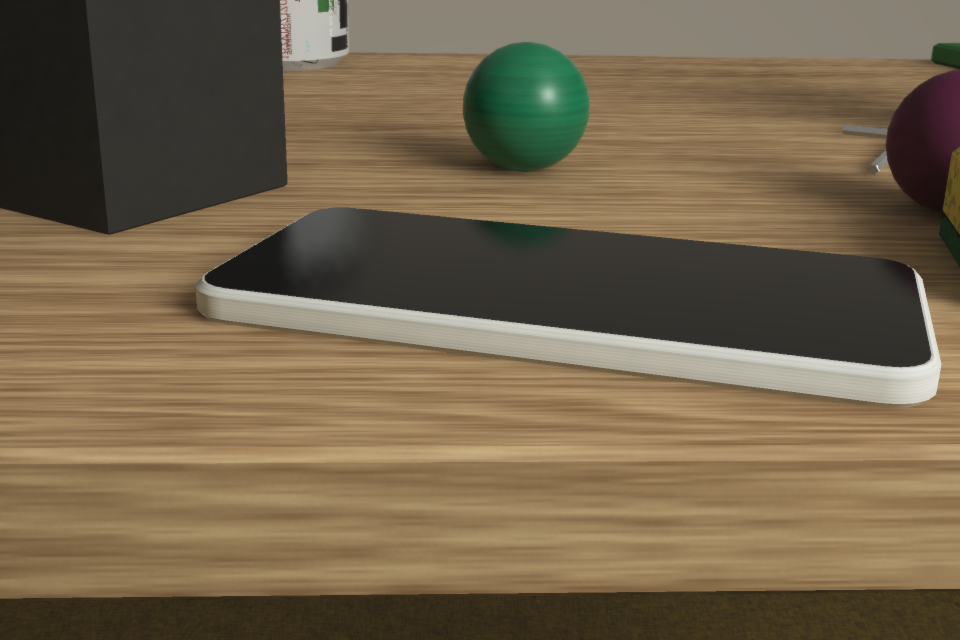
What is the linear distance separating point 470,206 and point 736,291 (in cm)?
11.6

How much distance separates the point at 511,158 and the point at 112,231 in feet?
0.431

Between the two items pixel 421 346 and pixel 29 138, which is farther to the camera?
pixel 29 138

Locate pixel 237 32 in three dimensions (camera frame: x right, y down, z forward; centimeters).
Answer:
(-7.1, -8.4, 33.2)

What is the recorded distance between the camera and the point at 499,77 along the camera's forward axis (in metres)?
0.366

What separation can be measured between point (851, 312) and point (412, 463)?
102 millimetres

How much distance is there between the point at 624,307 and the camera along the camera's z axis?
0.777 feet

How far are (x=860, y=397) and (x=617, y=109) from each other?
317 mm

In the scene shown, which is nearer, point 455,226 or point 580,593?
point 580,593

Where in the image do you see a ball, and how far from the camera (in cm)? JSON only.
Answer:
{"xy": [526, 106], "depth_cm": 36.3}

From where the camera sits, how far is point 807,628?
1579 millimetres

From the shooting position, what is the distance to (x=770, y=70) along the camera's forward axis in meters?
0.636

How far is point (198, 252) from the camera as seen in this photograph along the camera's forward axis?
0.296m

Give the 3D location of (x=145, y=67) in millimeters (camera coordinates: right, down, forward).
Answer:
(-90, -68, 307)

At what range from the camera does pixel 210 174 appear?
335 mm

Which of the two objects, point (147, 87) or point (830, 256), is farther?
point (147, 87)

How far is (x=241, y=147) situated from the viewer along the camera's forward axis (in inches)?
13.51

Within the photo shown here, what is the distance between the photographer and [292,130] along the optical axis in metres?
0.451
